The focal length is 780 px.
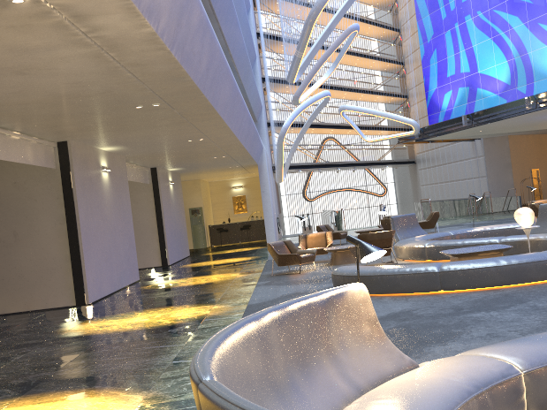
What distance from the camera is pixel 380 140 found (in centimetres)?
4033

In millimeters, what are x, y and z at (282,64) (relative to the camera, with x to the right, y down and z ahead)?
(535, -8363, 46755)

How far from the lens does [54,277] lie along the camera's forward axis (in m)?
16.4

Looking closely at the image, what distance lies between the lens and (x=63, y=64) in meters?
9.06

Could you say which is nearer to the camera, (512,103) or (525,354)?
(525,354)

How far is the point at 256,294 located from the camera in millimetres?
14356

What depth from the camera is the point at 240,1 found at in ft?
92.4

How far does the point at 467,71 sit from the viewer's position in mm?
37560

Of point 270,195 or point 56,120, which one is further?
point 270,195

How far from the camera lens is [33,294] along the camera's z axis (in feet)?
53.7

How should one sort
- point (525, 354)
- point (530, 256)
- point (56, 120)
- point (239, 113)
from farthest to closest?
point (239, 113)
point (56, 120)
point (530, 256)
point (525, 354)

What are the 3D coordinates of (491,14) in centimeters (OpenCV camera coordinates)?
(985, -859, 3508)

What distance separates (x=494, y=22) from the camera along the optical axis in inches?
1376

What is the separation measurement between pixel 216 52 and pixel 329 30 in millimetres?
17532

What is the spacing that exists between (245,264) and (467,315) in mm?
14205

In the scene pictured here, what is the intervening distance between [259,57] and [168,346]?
37039 mm

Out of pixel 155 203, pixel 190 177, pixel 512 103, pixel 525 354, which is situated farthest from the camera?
pixel 190 177

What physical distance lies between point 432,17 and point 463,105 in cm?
533

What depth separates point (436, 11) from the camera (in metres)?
39.9

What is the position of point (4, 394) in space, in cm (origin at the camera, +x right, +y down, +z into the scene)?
(-269, 190, 792)

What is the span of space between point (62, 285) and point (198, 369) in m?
14.2

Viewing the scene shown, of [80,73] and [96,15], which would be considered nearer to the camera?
[96,15]

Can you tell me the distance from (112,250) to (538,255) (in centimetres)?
1092
